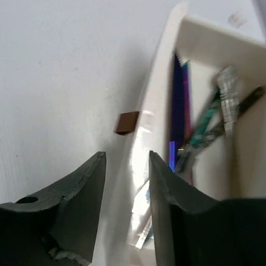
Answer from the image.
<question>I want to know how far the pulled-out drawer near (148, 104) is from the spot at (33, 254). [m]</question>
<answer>~0.161 m</answer>
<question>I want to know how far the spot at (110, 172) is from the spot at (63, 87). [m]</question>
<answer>~0.139 m</answer>
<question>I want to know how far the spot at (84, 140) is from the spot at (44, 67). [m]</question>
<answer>~0.122 m</answer>
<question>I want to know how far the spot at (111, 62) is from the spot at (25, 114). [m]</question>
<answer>~0.146 m</answer>
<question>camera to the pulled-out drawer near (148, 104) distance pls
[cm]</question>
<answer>It's 20.4 cm away.</answer>
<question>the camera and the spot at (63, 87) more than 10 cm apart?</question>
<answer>yes</answer>
